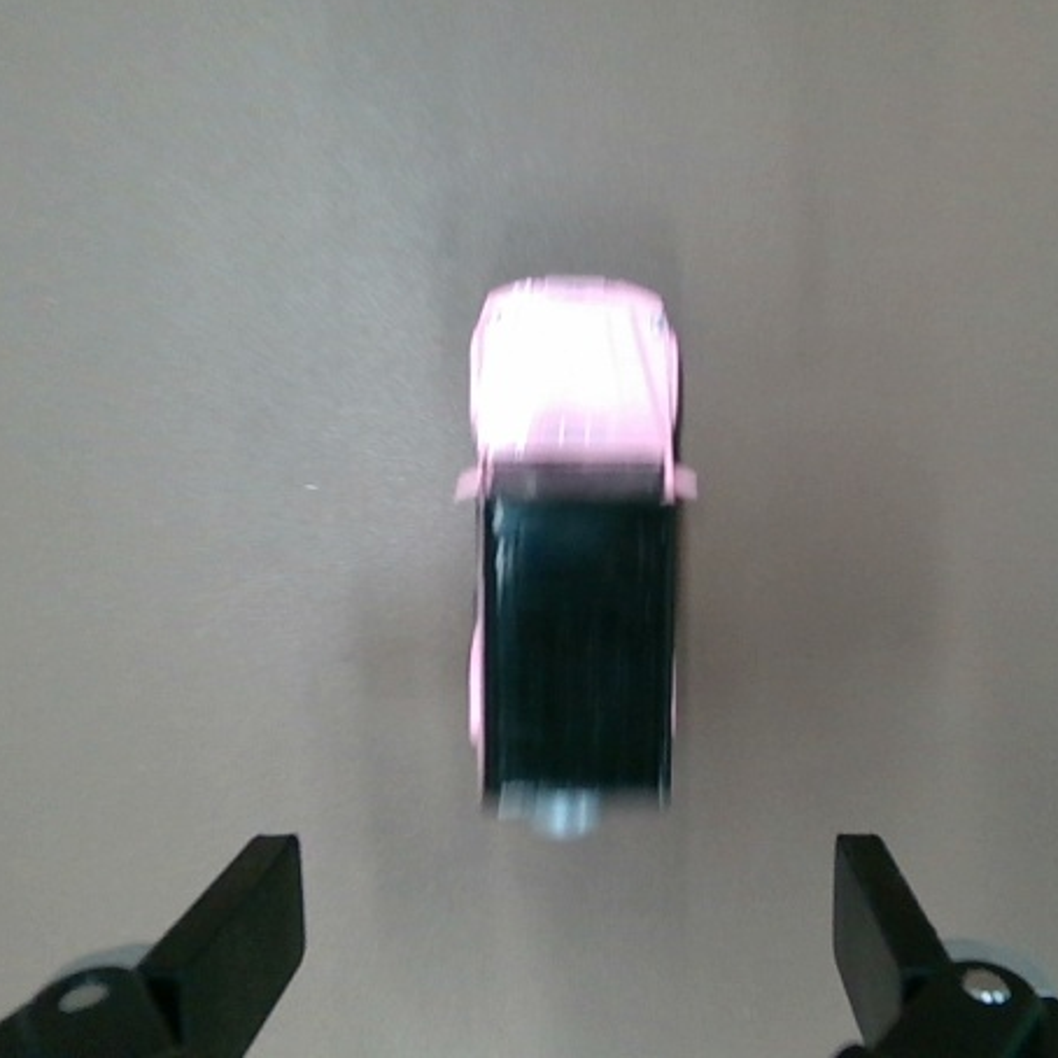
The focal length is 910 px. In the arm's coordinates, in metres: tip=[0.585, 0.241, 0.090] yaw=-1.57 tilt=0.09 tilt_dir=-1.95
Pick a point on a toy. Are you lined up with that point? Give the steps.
Toy: pixel (572, 567)
Where the gripper would land: (567, 780)
Error right in the image: about 0.003 m
Error up in the image: about 0.046 m
Image right, in the arm's axes = (cos(yaw), sin(yaw)) = (cos(-1.57), sin(-1.57)) = (0.001, -1.000)
Image up, in the arm's axes = (-sin(yaw), cos(yaw)) = (1.000, 0.001)
Move = error right * image right + error up * image up = 0.003 * (0.001, -1.000) + 0.046 * (1.000, 0.001) = (0.046, -0.003) m
New position = tip + move = (0.585, 0.241) + (0.046, -0.003) = (0.631, 0.238) m
Length of the move = sqrt(0.046^2 + (-0.003)^2) = 0.046 m
Lined up (within 0.02 m)? 0.046 >= 0.02, so no
